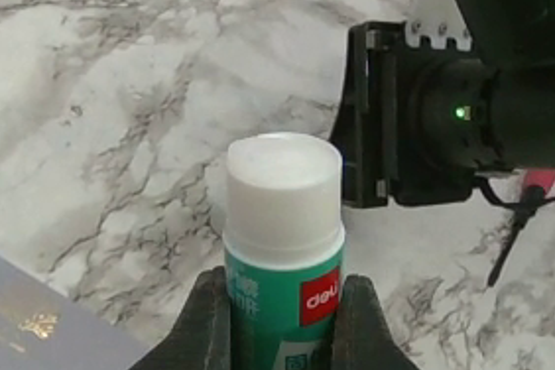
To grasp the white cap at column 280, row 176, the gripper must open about 1.7cm.
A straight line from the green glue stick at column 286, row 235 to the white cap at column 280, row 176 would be 0.9cm long.
